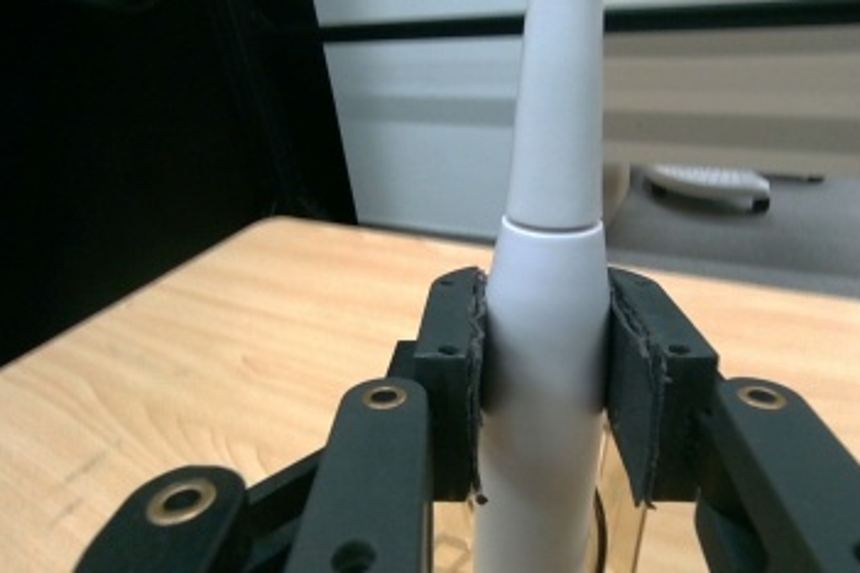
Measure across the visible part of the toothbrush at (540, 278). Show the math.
Physical size ≈ 2.0 cm
Edge pixels: (491, 276), (606, 282)
Apparent size = sqrt((606 - 491)^2 + (282 - 276)^2) = 115 px
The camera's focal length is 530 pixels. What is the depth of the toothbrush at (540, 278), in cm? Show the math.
Distance = focal length * physical size / apparent size = 530 * 2.0 / 115 = 9.2 cm
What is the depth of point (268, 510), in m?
0.06
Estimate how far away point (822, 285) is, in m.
1.31
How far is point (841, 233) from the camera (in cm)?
150.9
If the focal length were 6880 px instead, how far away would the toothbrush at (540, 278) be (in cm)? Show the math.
Distance = focal length * physical size / apparent size = 6880 * 2.0 / 115 = 119.7 cm
